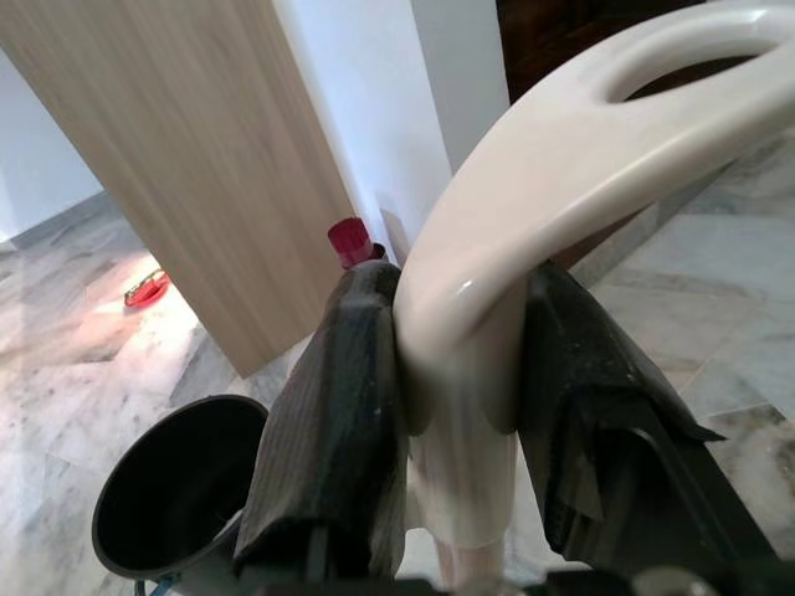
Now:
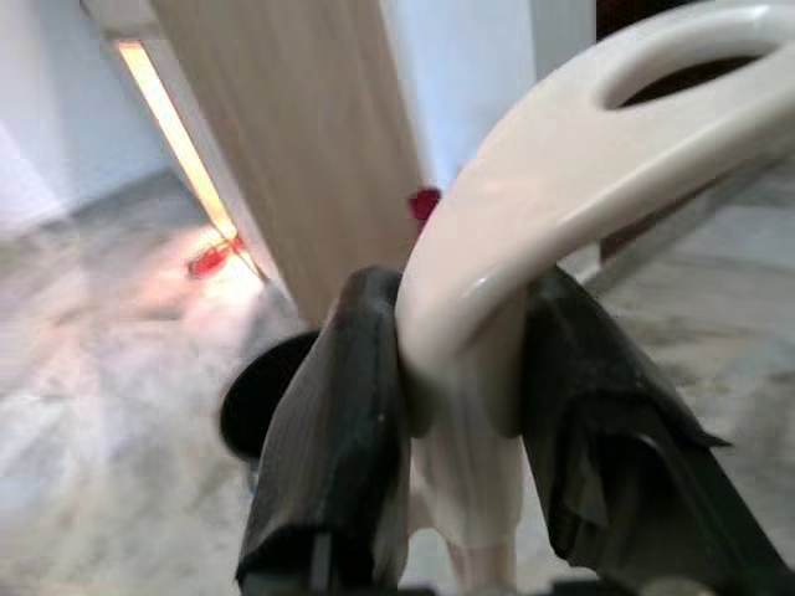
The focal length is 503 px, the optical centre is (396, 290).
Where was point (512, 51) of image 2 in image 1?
[410, 75]
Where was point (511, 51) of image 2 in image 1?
[408, 75]
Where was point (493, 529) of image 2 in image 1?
on the gripper
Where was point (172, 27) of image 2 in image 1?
[25, 63]
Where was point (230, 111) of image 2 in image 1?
[113, 151]
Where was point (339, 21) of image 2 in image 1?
[232, 43]
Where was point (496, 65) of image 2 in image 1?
[396, 89]
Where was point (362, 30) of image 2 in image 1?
[260, 50]
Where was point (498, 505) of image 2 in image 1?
on the gripper
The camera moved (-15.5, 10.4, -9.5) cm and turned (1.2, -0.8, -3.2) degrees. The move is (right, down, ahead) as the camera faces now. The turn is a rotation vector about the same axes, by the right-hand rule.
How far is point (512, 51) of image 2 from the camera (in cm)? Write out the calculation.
In image 1: (410, 75)
Lens distortion: small
With the camera's turn undone = (410, 75) rotated by (-1.2, 0.8, 3.2) degrees = (428, 89)
Shift in x = 428 - 512 = -84 px
Pixels from centre = 428 - 396 = 32 px
Depth = (focal length * move right - pixels from centre * move ahead) / shift = (503 * (-15.5) - 32 * (-9.5)) / (-84) = (-7796.5 - (-304)) / (-84) = -7492.5 / (-84) = 89.2 cm
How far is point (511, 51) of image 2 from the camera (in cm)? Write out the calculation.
In image 1: (408, 75)
Lens distortion: small
With the camera's turn undone = (408, 75) rotated by (-1.2, 0.8, 3.2) degrees = (426, 88)
Shift in x = 426 - 511 = -85 px
Pixels from centre = 426 - 396 = 30 px
Depth = (focal length * move right - pixels from centre * move ahead) / shift = (503 * (-15.5) - 30 * (-9.5)) / (-85) = (-7796.5 - (-285)) / (-85) = -7511.5 / (-85) = 88.4 cm
